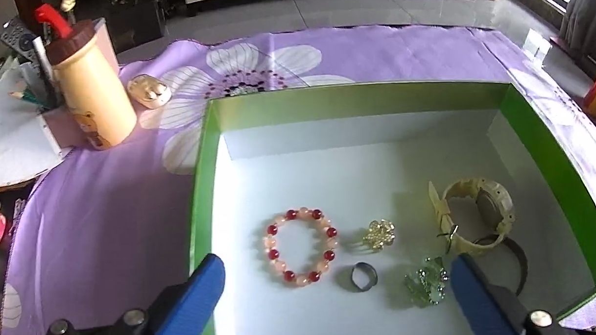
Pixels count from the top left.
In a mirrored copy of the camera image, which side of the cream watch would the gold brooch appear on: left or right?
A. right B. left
A
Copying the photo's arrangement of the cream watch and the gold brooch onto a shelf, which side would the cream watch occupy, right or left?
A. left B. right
B
